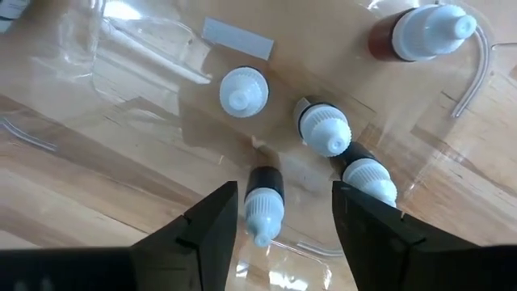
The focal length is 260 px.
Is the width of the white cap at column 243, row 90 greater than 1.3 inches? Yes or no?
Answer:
no
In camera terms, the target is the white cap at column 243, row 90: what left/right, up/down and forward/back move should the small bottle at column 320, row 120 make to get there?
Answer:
left by 1 inch, up by 0 inches, back by 0 inches
